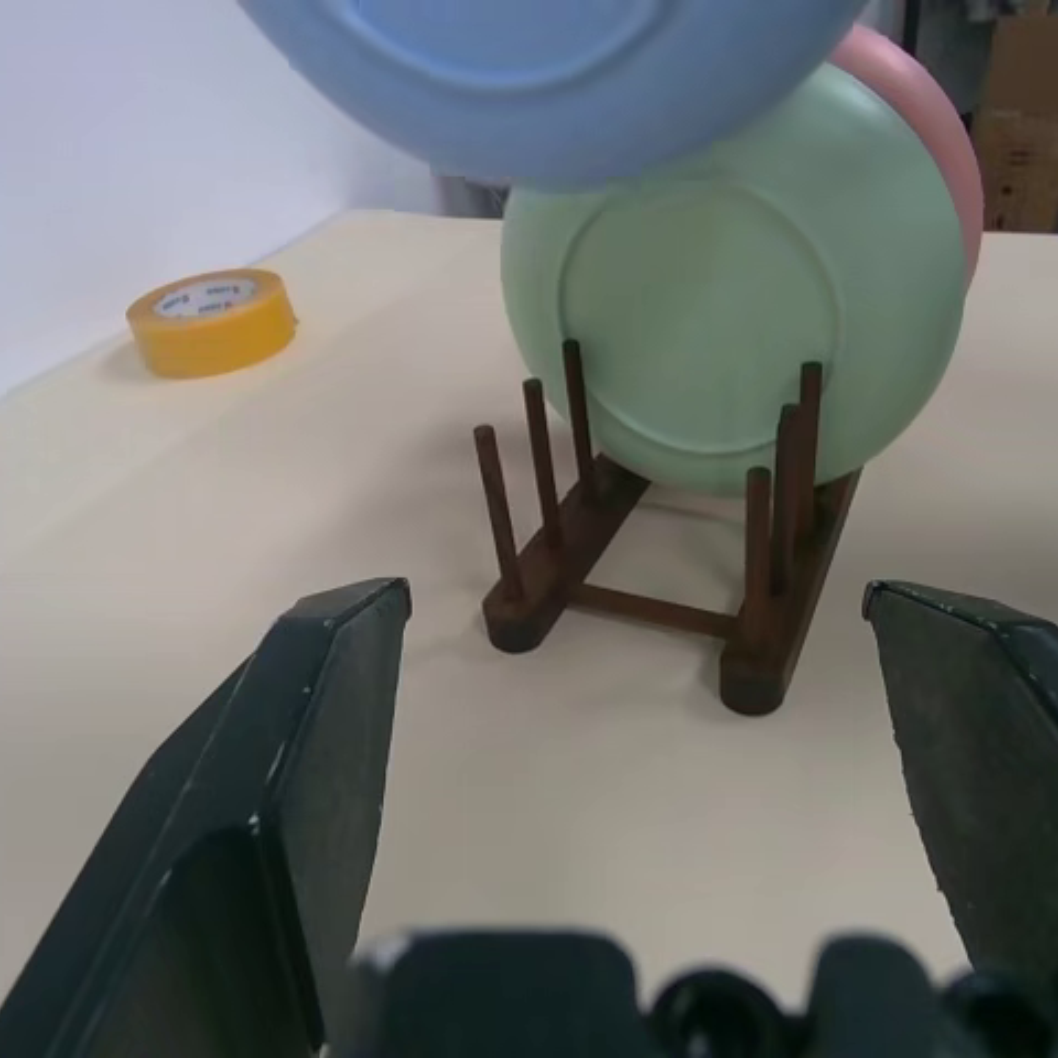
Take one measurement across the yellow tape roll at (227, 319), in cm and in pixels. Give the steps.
Actual span ~ 10.2 cm
Edges: (134, 343), (290, 304)
Apparent span = sqrt((290 - 134)**2 + (343 - 304)**2) = 161 px
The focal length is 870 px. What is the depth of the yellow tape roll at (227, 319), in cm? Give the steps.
Distance = focal length * actual span / apparent span = 870 * 10.2 / 161 = 55.1 cm
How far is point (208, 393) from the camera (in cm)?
54.9
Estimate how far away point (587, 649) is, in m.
0.33
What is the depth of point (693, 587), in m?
0.35
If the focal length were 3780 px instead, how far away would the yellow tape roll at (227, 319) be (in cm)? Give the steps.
Distance = focal length * actual span / apparent span = 3780 * 10.2 / 161 = 239.5 cm
